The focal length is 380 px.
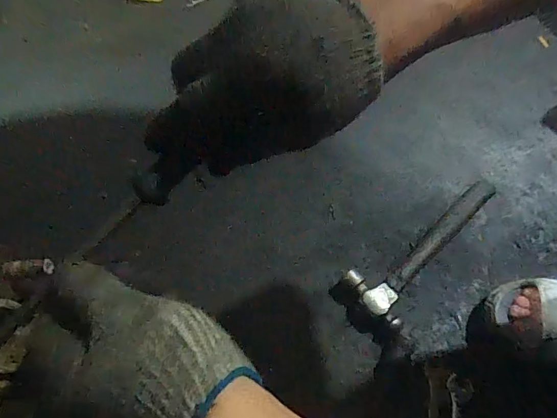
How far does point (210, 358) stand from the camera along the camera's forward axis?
0.204 m

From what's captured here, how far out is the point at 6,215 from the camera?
994mm

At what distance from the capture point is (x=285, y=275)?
62.2 centimetres

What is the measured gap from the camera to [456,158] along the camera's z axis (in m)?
0.720

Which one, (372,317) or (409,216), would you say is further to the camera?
(409,216)

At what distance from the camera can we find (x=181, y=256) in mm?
605

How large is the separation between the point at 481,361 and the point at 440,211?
0.247m

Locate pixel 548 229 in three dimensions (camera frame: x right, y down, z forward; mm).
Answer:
(450, 35, 642)

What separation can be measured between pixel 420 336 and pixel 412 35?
0.453 m

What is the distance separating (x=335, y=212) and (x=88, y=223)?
72.7 cm

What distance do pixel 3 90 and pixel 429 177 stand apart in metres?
1.266

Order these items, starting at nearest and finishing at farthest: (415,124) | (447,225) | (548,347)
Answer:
(548,347) → (447,225) → (415,124)

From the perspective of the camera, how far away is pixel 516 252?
629mm

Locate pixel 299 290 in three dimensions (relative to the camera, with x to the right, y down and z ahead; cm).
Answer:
(3.4, 12.9, 60.8)

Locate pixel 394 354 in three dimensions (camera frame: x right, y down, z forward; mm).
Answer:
(165, 207, 548)

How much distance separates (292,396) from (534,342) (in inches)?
13.65

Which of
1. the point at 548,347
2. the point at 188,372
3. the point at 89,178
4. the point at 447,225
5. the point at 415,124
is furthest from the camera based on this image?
the point at 89,178

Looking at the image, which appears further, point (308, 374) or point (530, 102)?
point (530, 102)

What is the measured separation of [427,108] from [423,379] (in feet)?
1.609

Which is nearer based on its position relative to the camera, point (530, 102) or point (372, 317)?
point (372, 317)

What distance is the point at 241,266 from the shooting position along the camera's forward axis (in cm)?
62.3

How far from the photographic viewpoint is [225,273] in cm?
61.2

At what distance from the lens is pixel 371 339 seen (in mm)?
557
